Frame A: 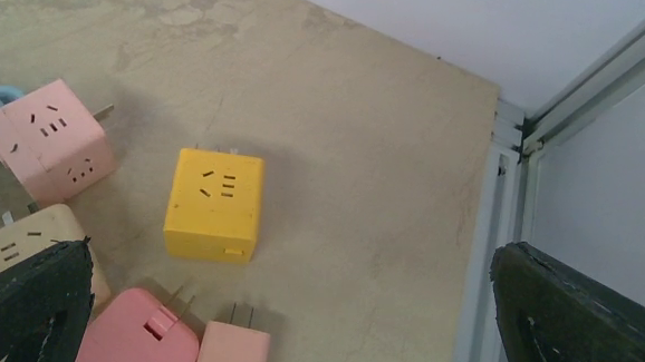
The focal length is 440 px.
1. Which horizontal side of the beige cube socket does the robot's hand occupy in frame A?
right
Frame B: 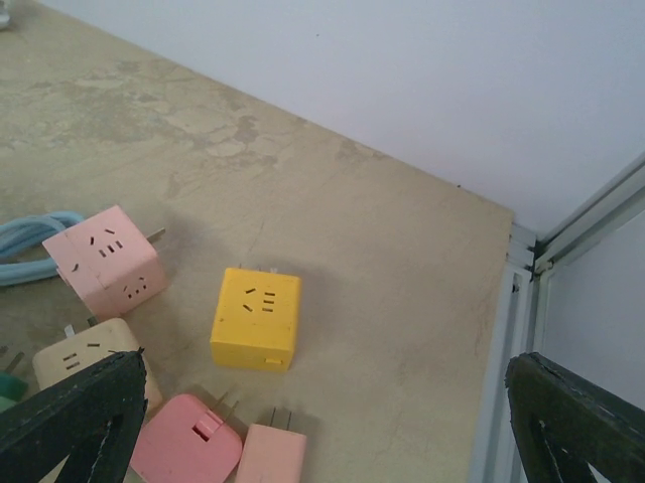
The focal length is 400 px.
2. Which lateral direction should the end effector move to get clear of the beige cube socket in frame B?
right
